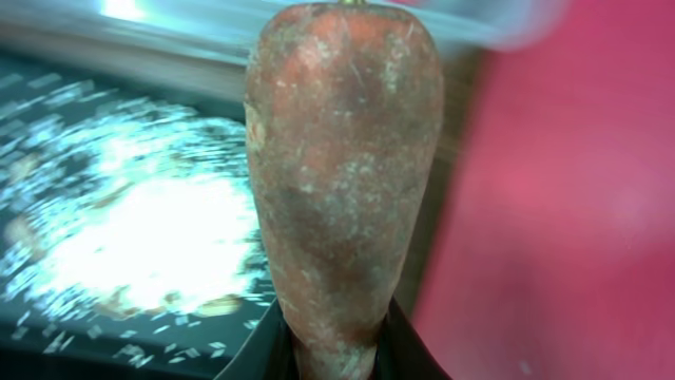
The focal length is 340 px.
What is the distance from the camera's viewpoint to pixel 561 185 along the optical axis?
0.754ft

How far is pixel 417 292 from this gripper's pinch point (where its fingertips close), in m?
0.151

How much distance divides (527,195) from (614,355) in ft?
0.474

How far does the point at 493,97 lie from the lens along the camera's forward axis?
0.712 feet

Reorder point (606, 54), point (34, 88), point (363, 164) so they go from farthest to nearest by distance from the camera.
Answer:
point (606, 54) > point (34, 88) > point (363, 164)

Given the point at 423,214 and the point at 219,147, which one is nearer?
the point at 219,147

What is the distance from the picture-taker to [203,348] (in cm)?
22.0

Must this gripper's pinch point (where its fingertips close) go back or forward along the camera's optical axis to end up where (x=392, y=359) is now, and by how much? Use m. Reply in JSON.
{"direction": "back", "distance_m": 0.032}

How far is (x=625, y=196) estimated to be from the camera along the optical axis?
0.772 ft

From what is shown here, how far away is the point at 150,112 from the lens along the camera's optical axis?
198 mm

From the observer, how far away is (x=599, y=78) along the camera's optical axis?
0.728ft

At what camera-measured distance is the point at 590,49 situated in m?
0.219

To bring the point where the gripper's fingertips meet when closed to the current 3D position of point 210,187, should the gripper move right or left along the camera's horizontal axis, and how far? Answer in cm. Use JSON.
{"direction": "left", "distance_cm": 7.6}

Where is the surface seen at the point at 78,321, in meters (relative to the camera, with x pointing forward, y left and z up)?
(0.210, 0.161, -0.081)

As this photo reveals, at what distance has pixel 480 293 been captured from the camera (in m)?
0.235

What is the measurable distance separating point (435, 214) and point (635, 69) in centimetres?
16.4

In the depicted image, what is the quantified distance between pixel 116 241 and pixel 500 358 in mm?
268

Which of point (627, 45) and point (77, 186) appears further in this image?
point (627, 45)

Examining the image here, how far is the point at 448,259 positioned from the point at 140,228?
0.195m

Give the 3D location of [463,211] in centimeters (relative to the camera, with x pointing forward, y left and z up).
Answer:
(22.6, -8.3, -1.3)

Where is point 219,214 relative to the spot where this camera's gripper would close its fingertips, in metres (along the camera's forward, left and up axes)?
(0.112, 0.071, 0.019)

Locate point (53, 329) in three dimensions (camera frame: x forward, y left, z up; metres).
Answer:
(0.209, 0.176, -0.086)

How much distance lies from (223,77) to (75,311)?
0.170 m

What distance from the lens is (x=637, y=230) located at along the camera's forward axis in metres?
0.240

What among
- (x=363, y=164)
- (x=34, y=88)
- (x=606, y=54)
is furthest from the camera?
(x=606, y=54)

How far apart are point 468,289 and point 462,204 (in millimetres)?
60

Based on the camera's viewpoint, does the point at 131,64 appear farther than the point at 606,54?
No
